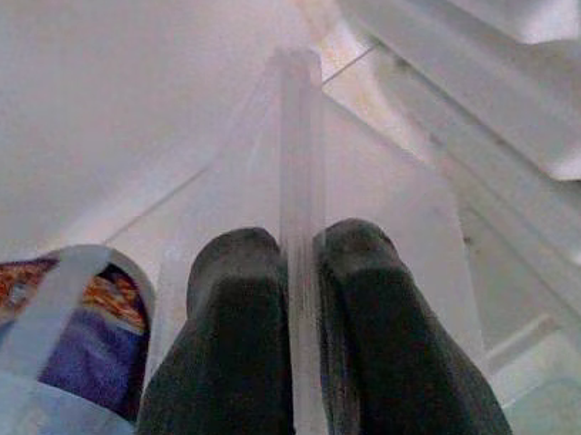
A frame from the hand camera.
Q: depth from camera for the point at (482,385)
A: about 6.9 centimetres
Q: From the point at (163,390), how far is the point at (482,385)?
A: about 3.7 centimetres
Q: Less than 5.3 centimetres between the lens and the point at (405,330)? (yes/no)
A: no
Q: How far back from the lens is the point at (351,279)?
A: about 7.7 centimetres
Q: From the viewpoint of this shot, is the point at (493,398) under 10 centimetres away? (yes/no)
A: yes
